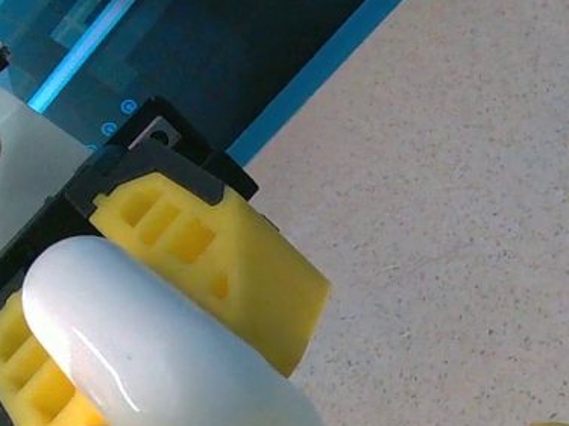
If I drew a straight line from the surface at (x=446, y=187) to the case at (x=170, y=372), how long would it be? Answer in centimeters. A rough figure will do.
45 cm.

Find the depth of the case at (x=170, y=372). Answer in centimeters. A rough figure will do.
8 cm.

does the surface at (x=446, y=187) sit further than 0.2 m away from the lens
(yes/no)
Yes.

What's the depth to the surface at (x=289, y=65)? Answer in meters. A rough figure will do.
0.76 m.

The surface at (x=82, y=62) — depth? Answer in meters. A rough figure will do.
0.68 m.

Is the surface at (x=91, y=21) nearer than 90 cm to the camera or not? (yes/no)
Yes.

